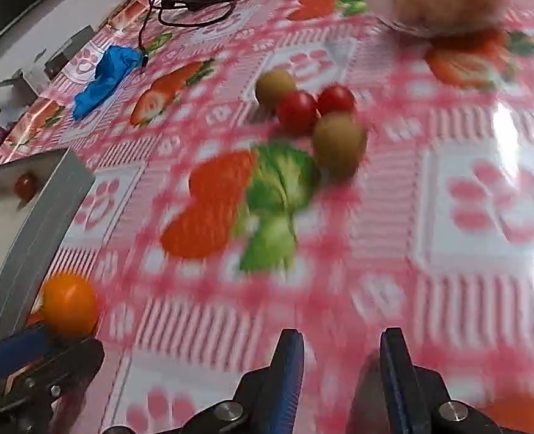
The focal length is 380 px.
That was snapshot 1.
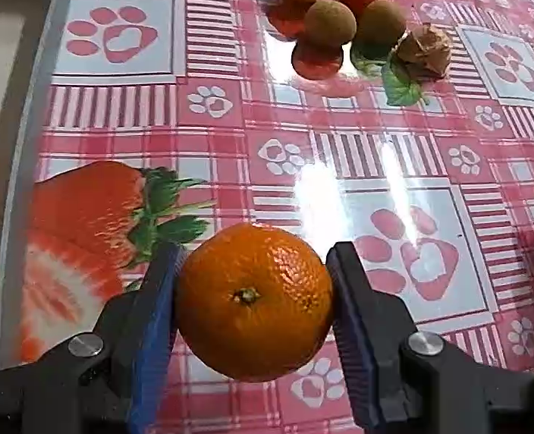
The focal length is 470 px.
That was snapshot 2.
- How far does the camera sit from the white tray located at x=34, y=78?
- 14.6 centimeters
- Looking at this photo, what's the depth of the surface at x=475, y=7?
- 30.0 centimeters
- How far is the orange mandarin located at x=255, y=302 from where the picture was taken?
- 9.8 centimeters
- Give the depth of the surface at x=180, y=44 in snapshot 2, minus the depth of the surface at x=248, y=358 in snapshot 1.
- 7.4 centimeters
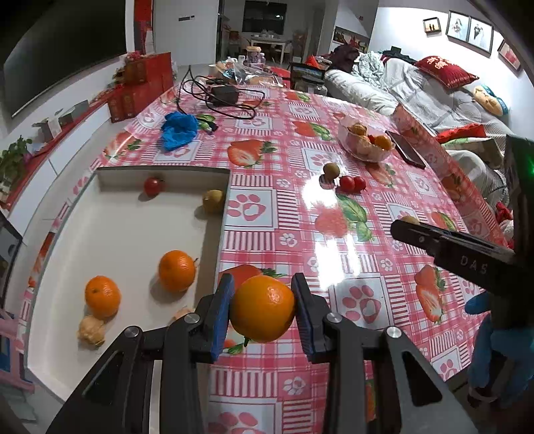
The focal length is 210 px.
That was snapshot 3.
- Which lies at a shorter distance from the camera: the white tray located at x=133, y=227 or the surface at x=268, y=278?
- the surface at x=268, y=278
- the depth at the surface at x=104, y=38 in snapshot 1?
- 50.6 centimeters
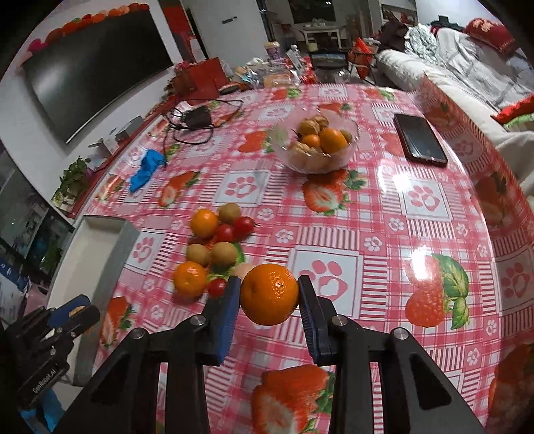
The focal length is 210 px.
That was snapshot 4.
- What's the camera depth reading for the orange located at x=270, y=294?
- 9.9 centimeters
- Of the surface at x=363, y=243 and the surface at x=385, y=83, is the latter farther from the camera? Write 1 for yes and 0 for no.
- 1
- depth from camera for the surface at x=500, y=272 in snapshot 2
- 19.4 centimeters
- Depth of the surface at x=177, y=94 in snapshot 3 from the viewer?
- 47.1 centimeters
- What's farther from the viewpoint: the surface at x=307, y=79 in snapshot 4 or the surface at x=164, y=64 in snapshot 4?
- the surface at x=164, y=64 in snapshot 4
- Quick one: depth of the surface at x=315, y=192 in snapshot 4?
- 25.2 centimeters
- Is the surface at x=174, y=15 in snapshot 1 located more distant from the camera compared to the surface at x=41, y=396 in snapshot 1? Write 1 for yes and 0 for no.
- 1
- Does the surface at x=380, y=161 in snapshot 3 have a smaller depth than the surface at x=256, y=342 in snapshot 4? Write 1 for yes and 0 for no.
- 0
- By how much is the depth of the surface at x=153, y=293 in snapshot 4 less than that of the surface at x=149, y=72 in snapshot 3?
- 132.3 centimeters
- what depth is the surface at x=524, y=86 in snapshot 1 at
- 16.9 centimeters
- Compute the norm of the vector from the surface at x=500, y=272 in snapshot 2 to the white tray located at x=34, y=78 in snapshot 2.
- 21.0 centimeters
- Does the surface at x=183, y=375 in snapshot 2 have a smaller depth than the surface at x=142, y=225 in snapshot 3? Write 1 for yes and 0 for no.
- 1
